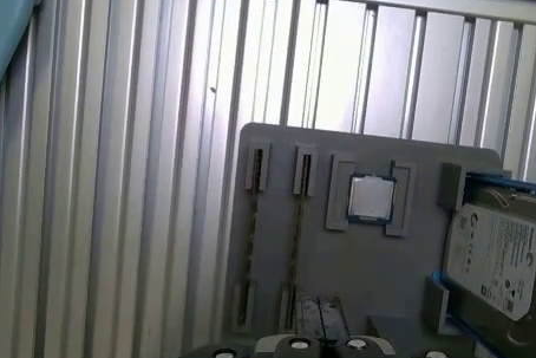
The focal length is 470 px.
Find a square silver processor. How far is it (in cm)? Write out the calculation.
Location: (372, 191)
Opposite edges: (369, 221), (373, 174)
Apparent size = √((373 - 369)² + (221 - 174)²) = 47 px
Real size ≈ 3.7 cm
Distance from the camera = focal length · real size / apparent size = 470 · 3.7 / 47 = 37.0 cm
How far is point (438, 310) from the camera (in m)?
0.345
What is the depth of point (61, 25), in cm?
36.0
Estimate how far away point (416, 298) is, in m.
0.376
